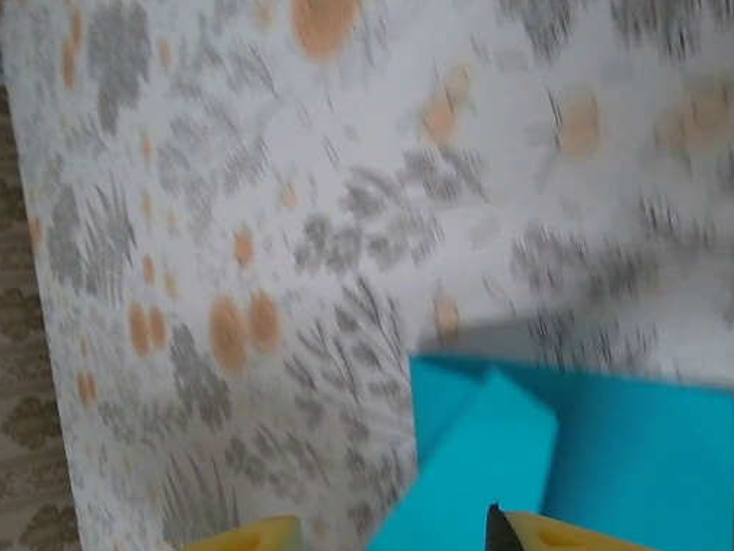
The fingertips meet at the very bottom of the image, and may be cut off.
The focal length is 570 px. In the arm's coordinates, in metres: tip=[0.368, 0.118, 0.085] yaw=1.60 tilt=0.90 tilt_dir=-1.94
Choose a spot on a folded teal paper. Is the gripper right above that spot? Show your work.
Folded teal paper: pixel (621, 454)
Where the gripper would land: (617, 438)
Gap right in the image ~ 0.002 m
Gap up in the image ~ -0.004 m
Image right, in the arm's axes = (cos(yaw), sin(yaw)) = (cos(1.60), sin(1.60)) = (-0.029, 1.000)
Image up, in the arm's axes = (-sin(yaw), cos(yaw)) = (-1.000, -0.029)
Move = gap right * image right + gap up * image up = 0.002 * (-0.029, 1.000) + (-0.004) * (-1.000, -0.029) = (0.004, 0.002) m
Goal = tip + move = (0.368, 0.118) + (0.004, 0.002) = (0.372, 0.120) m
Length of the move = sqrt(0.004**2 + 0.002**2) = 0.004 m
Lined up (within 0.02 m)? 0.004 < 0.02, so yes
